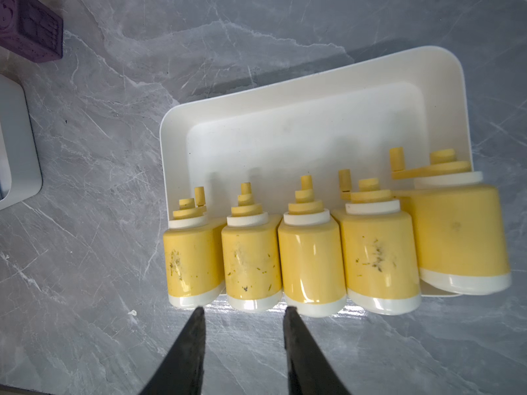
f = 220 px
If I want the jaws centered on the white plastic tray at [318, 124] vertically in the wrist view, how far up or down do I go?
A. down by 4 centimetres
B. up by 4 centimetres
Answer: B
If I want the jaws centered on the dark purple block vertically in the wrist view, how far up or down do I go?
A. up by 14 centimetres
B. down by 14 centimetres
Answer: A
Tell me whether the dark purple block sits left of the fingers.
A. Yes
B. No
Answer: A
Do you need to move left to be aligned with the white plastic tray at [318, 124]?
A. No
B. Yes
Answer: A
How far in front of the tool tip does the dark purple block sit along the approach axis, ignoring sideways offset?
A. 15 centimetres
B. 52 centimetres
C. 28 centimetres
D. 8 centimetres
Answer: C
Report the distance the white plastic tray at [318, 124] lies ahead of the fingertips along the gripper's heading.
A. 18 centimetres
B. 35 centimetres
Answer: A
